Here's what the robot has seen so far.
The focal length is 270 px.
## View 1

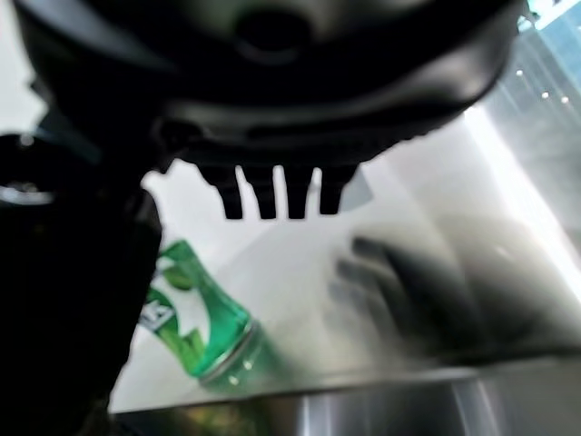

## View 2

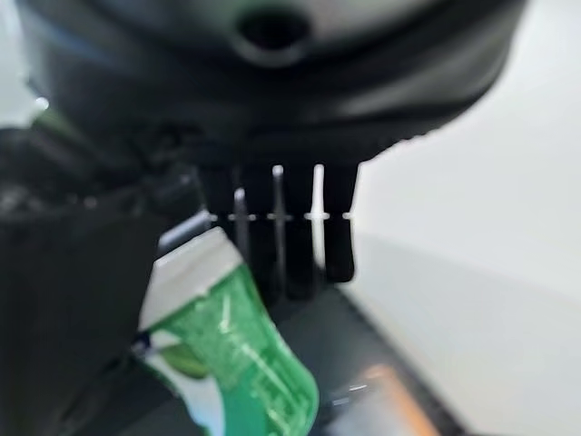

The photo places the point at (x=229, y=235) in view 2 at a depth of 125 mm.
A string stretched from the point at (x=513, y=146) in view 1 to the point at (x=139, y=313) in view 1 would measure 169 mm.
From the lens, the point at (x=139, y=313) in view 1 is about 65 mm away.
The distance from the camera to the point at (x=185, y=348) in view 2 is 82 mm.
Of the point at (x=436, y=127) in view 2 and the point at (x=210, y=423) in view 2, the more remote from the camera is the point at (x=210, y=423) in view 2.
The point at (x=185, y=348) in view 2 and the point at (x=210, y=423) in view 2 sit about 37 mm from each other.
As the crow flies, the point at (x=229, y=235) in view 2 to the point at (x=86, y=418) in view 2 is 76 mm.
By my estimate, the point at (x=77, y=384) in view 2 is 62 mm from the camera.
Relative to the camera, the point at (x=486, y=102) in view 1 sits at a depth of 183 mm.
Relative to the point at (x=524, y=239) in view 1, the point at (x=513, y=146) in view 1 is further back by 41 mm.
